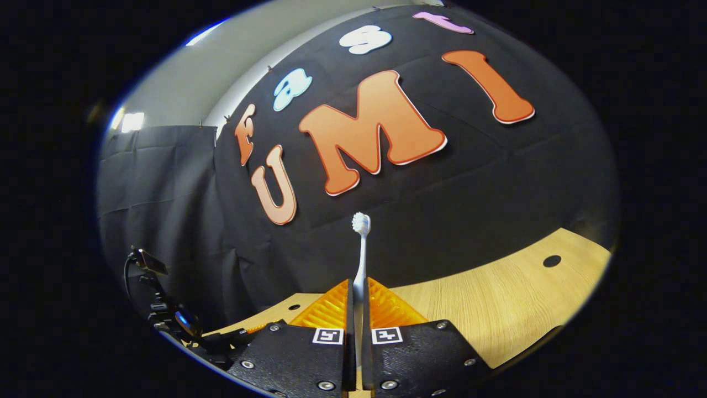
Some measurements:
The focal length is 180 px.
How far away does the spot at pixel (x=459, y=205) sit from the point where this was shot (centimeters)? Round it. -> 37 centimeters
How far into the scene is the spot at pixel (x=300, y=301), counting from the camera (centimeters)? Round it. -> 61 centimeters
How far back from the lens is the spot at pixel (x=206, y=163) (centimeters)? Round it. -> 79 centimeters
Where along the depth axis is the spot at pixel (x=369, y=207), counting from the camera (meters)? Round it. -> 0.47 meters
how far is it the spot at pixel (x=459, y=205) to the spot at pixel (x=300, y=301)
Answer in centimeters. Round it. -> 71 centimeters
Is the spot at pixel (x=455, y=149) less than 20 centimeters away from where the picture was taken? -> no
